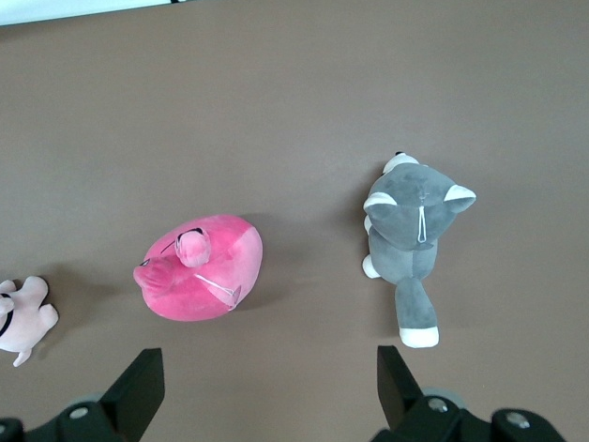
Query: So is the surface at column 46, row 129 further from the camera than 300 millimeters, would you say? Yes or no?
Result: Yes
Query: How far back from the lens is the surface at column 167, row 164 in mm?
Result: 617 millimeters
Query: Taking depth into account, what's the distance between the surface at column 167, row 164 and the surface at column 464, row 327 in mm?
Result: 575 millimeters
Query: Depth to the surface at column 431, row 361, please. In mm, please.
Result: 617 millimeters
Query: Tell me if the surface at column 464, row 327 is beyond 980 millimeters from the camera. Yes or no?
Result: No
